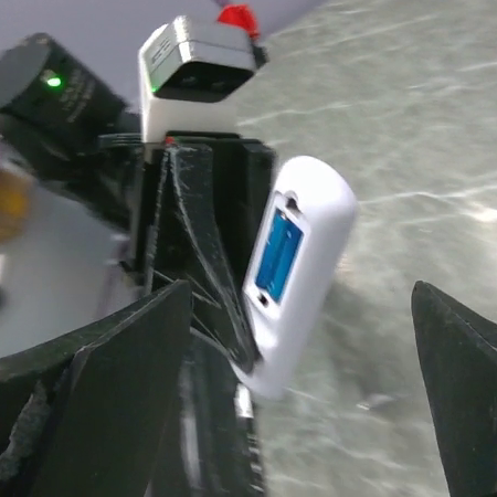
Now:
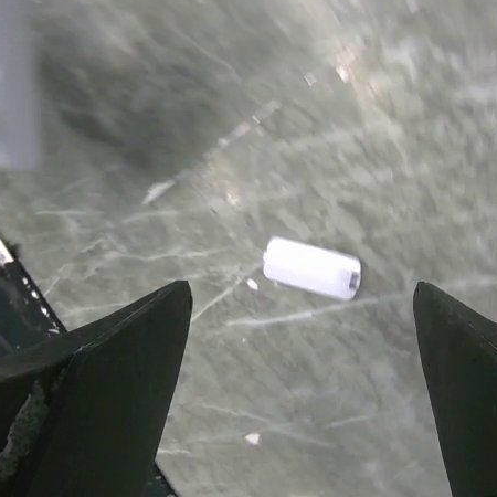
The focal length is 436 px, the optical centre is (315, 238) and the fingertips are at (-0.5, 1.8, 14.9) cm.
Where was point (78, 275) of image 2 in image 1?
[293, 447]
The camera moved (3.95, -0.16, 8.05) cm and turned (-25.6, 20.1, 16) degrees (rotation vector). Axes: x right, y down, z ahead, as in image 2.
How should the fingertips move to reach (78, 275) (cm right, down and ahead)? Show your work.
Same point in image 1: (293, 447)
Lens distortion: small
Without the rotation = (293, 447) rotated by (25.6, -20.1, -16) degrees = (172, 264)
Shift in x = 172 - 78 = 94 px
Pixels from centre = 172 - 315 = -143 px
Depth = (focal length * move right - pixels from centre * move ahead) / shift = (436 * 3.95 - (-143) * 8.05) / 94 = (1722.2 - (-1151.15)) / 94 = 2873.35 / 94 = 30.6 cm
Right of the camera = (x - centre x) * depth / focal length = (78 - 315) * 30.6 / 436 = -16.6 cm
Down from the camera = (y - centre y) * depth / focal length = (275 - 238) * 30.6 / 436 = 2.6 cm
Offset = (right, down, depth) - fingertips = (-16.6, 2.6, 30.6) - (-0.5, 1.8, 14.9) = (-16.1, 0.8, 15.7) cm
Would the fingertips close on that exact spot? no
